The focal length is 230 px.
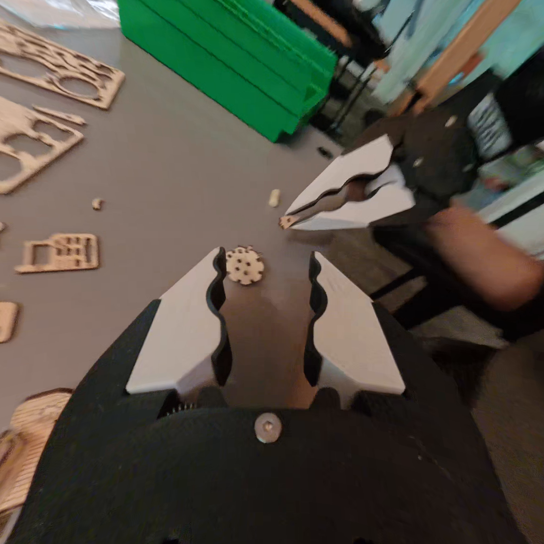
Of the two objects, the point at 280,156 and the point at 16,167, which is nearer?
the point at 16,167

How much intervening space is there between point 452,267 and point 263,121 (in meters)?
0.34

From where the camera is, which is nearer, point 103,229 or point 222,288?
point 222,288

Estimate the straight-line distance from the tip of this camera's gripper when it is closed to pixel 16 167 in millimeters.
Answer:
196

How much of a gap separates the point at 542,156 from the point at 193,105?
210.7 centimetres

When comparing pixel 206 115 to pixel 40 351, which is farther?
pixel 206 115

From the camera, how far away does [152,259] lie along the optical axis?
0.573ft

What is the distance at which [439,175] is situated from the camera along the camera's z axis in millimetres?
186

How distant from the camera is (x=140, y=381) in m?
0.06

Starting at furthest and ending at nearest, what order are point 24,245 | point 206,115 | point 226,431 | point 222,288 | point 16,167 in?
point 206,115 > point 16,167 > point 24,245 > point 222,288 > point 226,431

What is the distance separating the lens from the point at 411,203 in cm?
19.0

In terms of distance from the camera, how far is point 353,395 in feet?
0.21

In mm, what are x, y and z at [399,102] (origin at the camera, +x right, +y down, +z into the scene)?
(1674, -2237, 3006)

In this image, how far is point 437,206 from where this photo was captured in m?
0.19

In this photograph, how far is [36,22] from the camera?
0.26m

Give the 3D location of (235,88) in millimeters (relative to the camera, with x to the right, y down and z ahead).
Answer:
(-52, -258, 322)

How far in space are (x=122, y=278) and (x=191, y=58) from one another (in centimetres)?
33.6

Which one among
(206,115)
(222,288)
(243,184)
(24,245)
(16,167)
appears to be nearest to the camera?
(222,288)

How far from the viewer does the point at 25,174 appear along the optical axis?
0.16 m

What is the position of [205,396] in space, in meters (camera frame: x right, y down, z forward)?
(-0.017, 0.032, 0.059)

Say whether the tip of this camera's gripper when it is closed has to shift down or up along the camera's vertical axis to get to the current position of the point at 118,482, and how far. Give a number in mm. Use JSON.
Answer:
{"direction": "down", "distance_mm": 54}

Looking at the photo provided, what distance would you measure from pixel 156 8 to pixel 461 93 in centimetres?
213.0

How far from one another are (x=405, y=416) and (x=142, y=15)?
489 mm

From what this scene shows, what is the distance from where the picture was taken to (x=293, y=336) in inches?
7.57

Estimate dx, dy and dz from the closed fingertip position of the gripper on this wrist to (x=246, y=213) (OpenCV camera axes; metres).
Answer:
(-0.028, -0.049, 0.094)

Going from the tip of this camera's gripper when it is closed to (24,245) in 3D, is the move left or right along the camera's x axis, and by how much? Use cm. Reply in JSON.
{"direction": "left", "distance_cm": 15.6}
